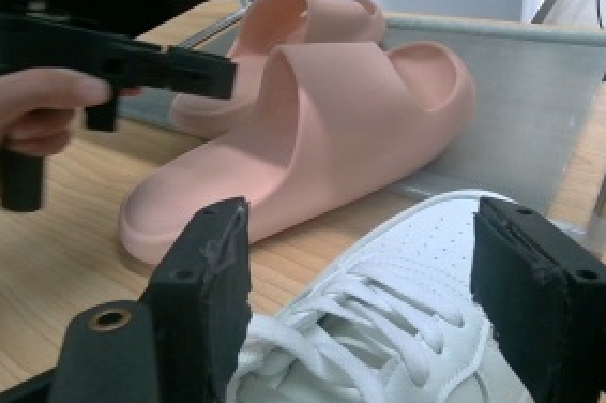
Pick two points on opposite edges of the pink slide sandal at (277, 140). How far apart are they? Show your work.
Real span ~ 24.5 cm
Opposite edges: (123, 206), (460, 62)
Span in the image = sqrt((460 - 123)**2 + (206 - 62)**2) = 366 px
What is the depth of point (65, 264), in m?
0.31
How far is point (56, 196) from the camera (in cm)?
37.6
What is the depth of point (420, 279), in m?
0.17
